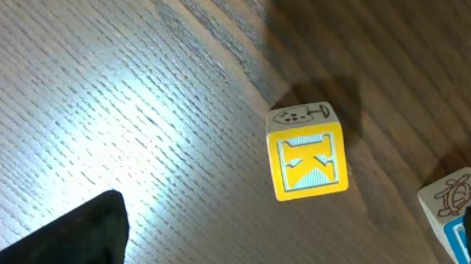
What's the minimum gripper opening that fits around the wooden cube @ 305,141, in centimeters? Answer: roughly 2.9 centimeters
